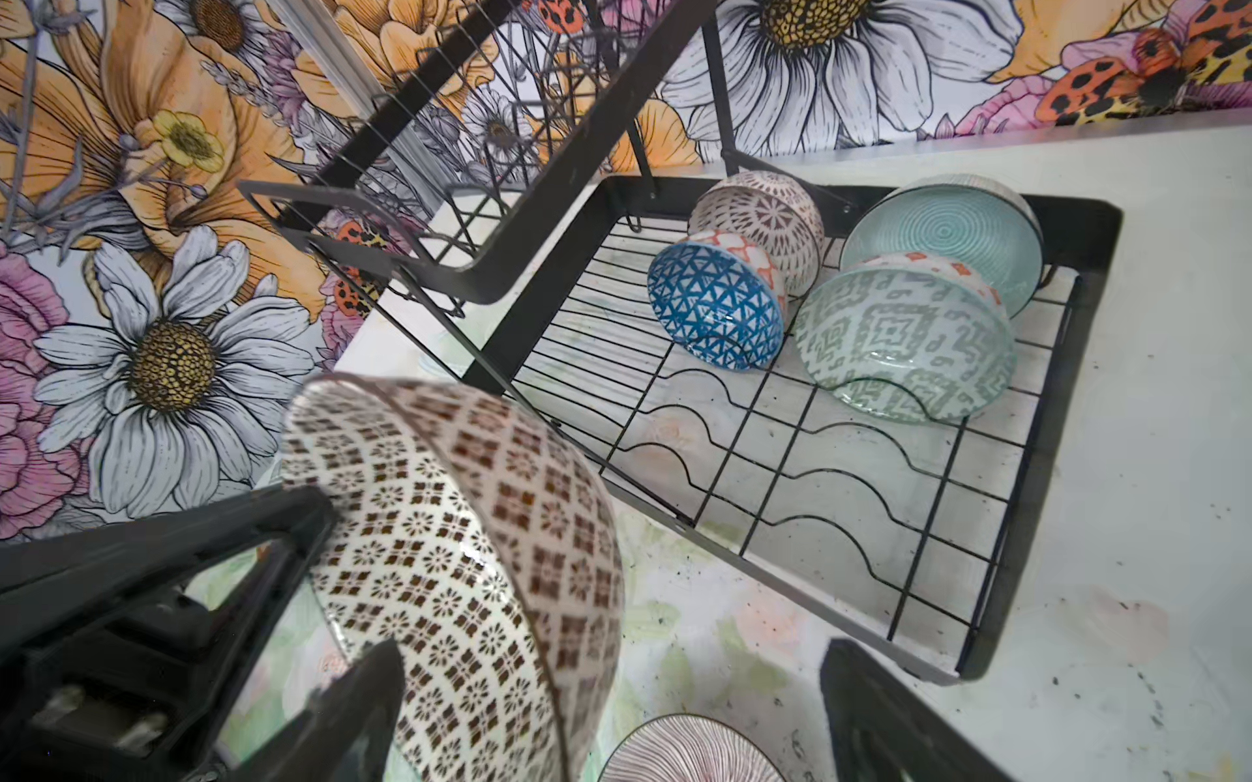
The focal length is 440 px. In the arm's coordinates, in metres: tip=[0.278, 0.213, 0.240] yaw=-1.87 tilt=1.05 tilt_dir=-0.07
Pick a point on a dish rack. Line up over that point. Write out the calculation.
Dish rack: at (880, 517)
Where the gripper would land: (608, 665)
Error right in the picture ≈ 0.101 m
Error up in the picture ≈ 0.089 m
Picture right, in the arm's axes = (cos(yaw), sin(yaw)) = (cos(-1.87), sin(-1.87)) = (-0.295, -0.956)
Picture up, in the arm's axes = (-sin(yaw), cos(yaw)) = (0.956, -0.295)
Move = error right · picture right + error up · picture up = 0.101 · (-0.295, -0.956) + 0.089 · (0.956, -0.295) = (0.055, -0.123) m
Target = tip + move = (0.278, 0.213) + (0.055, -0.123) = (0.333, 0.090) m
Distance to move = √(0.055² + (-0.123)²) = 0.135 m
Lined up before moving (within 0.02 m)? 0.135 ≥ 0.02, so no
